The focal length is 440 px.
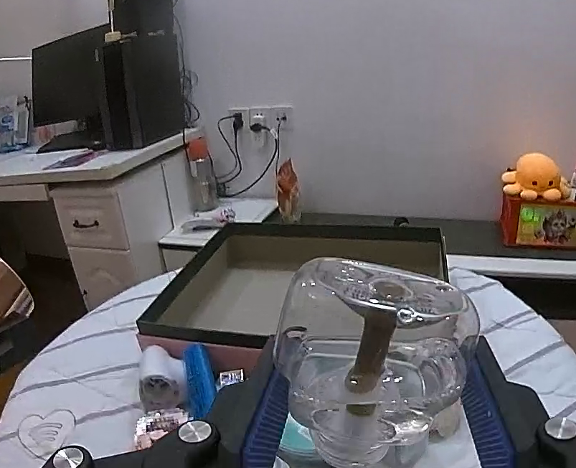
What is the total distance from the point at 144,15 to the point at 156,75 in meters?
0.214

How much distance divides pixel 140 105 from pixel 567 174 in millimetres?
1450

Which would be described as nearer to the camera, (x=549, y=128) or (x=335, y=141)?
(x=549, y=128)

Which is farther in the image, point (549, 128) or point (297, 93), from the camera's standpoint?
point (297, 93)

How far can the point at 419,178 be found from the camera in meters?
1.453

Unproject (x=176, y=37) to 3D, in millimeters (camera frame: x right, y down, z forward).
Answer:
(-429, -701, 1467)

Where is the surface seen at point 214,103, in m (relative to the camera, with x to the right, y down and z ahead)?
(-0.288, -0.484, 1.598)

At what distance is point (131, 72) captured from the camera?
1306 mm

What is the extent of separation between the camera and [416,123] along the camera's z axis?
1.387 meters

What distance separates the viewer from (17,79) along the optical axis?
1.939 meters

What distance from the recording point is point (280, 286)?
530mm

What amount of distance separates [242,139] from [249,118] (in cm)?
8.6

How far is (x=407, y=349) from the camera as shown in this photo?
101 mm

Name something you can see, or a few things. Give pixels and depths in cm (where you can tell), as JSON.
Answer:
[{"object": "white roll", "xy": [161, 377], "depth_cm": 33.6}, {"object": "clear glass bottle", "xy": [376, 349]}, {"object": "blue comb", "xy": [200, 381], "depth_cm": 33.7}, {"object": "low cabinet", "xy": [548, 277], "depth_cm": 105.5}]

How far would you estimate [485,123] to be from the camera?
130.8 cm

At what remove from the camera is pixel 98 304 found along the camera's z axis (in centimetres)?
144.2

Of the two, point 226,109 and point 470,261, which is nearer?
point 470,261

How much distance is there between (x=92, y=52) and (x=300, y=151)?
923mm
